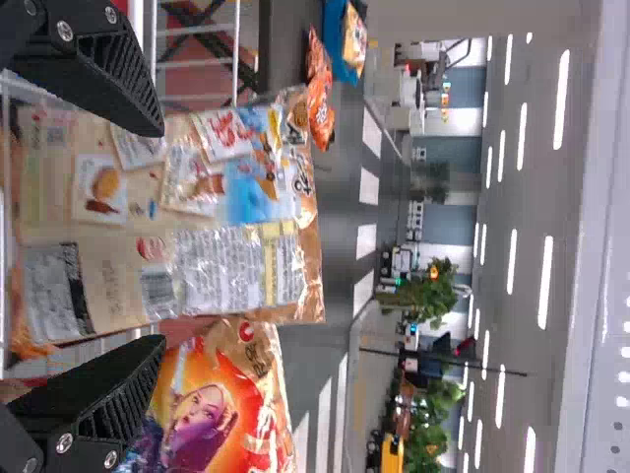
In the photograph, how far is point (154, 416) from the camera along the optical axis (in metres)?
0.23

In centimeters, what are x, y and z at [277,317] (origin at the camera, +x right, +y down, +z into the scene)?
(-3.1, 6.1, 28.4)

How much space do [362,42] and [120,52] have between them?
1.51 m

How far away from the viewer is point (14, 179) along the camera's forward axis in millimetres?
231

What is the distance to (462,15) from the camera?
179.0 centimetres

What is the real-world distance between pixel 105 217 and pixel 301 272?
12.7 centimetres

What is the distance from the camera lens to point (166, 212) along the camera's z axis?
0.23 metres

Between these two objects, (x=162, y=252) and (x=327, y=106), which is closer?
(x=162, y=252)

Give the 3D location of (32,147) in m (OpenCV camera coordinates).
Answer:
(-0.172, -0.052, 0.230)

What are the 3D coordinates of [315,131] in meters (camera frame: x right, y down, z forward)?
(-0.013, -0.332, 1.255)

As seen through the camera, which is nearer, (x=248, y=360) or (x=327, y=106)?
(x=248, y=360)

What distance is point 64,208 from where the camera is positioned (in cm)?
22.4

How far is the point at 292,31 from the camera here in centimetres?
110.2

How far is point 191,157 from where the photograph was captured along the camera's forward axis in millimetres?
237

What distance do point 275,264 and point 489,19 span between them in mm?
2028

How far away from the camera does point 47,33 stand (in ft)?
0.32

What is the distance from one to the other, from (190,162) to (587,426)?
0.988 feet

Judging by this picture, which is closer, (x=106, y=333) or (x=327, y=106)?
(x=106, y=333)

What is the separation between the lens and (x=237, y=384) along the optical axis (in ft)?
0.87

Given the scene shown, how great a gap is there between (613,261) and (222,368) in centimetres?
25.9

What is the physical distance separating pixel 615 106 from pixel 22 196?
0.36 m
